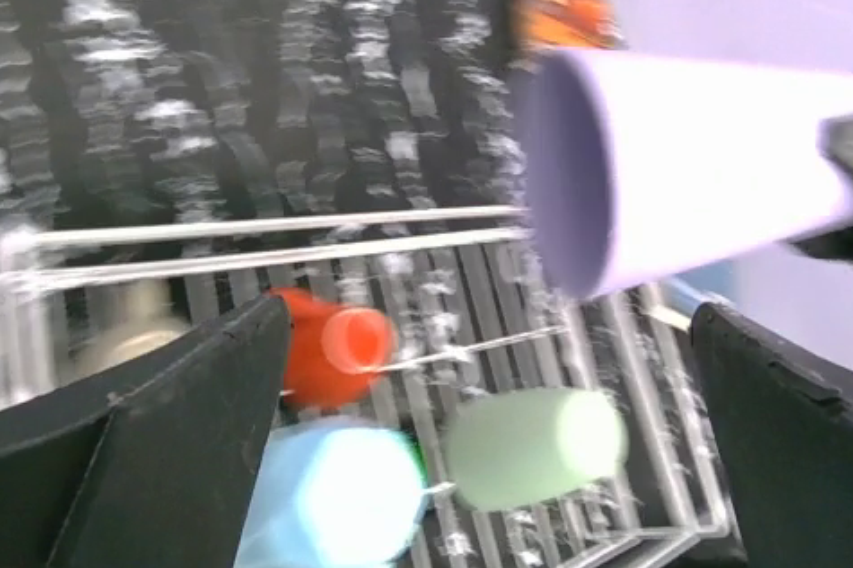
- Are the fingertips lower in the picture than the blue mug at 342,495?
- No.
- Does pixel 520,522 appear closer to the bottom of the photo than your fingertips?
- Yes.
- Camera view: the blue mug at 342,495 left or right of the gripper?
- My answer: left.
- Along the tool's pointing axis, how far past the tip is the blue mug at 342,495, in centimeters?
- Estimated 2.5 cm.
